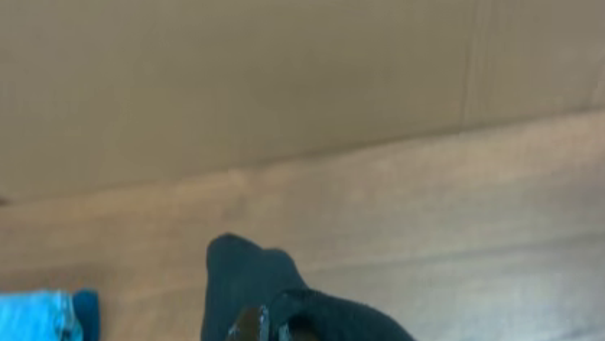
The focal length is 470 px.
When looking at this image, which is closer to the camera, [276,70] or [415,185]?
[276,70]

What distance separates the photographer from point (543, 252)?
503 millimetres

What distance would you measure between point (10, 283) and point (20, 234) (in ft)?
0.256

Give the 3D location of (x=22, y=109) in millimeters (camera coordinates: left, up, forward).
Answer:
(333, 73, 536)

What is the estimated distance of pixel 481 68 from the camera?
1.731 feet

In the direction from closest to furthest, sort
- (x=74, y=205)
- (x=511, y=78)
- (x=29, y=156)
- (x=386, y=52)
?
(x=386, y=52) < (x=511, y=78) < (x=29, y=156) < (x=74, y=205)

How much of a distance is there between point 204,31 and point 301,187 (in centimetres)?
23.9

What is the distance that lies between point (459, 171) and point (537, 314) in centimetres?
18.0

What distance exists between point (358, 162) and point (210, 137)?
19.4cm

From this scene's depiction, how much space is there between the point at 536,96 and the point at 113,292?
568 mm

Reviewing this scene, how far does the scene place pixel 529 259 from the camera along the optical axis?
1.643ft

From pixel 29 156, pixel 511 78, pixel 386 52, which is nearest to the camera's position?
pixel 386 52

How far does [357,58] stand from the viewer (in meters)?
0.507

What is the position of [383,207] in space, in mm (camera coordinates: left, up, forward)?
(-96, -44, 571)

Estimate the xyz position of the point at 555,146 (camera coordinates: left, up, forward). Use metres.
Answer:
(-0.298, 0.028, 0.569)

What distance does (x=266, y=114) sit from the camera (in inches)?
22.36

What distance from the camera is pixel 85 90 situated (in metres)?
0.516

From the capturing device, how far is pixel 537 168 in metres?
0.557

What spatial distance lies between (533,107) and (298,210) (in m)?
0.313

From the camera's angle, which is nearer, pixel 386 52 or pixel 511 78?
pixel 386 52

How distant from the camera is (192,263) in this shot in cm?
57.8

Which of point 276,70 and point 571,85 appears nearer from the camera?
point 276,70

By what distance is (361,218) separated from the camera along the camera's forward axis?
0.568 metres
